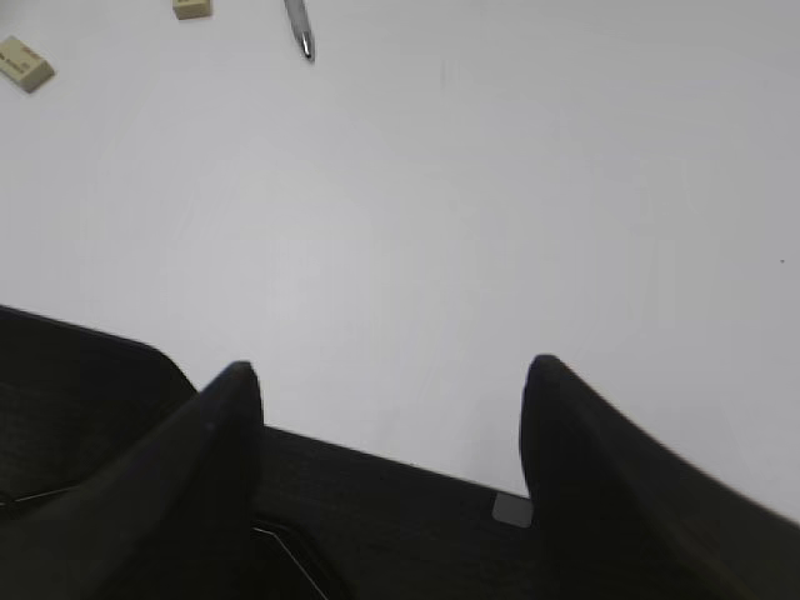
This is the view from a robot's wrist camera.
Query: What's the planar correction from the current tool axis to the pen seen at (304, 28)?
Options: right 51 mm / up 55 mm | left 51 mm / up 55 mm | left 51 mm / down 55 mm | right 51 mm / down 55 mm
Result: left 51 mm / up 55 mm
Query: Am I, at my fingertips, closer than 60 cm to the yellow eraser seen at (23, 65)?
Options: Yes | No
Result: Yes
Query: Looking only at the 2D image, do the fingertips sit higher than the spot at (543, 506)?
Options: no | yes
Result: yes
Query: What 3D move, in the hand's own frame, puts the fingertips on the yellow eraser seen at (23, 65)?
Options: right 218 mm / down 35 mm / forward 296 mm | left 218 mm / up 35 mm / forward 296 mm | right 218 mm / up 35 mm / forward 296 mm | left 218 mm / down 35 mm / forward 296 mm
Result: left 218 mm / up 35 mm / forward 296 mm
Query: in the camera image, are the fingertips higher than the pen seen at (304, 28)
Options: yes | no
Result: no
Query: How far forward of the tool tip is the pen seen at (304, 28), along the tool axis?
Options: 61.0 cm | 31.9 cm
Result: 31.9 cm
